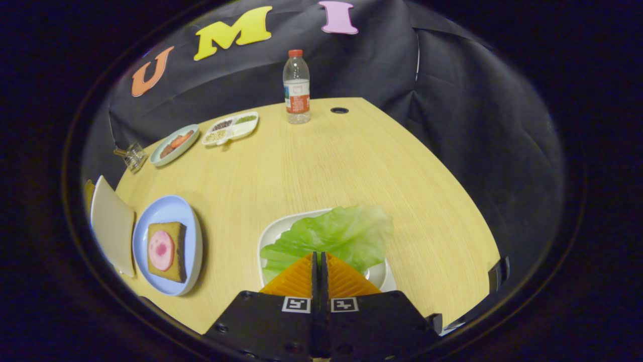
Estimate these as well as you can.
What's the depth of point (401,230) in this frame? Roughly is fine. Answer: 0.20m
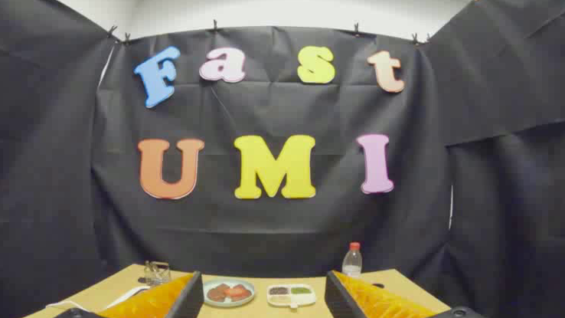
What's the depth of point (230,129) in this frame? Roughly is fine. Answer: 1.09m
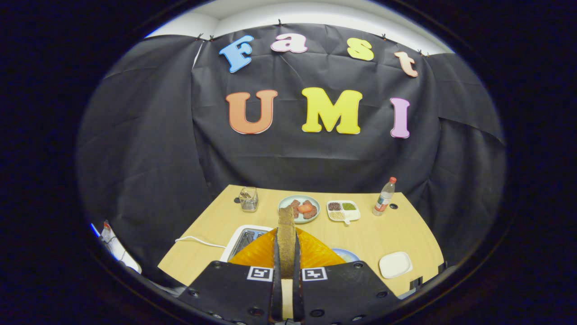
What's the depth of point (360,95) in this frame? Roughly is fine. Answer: 0.71m
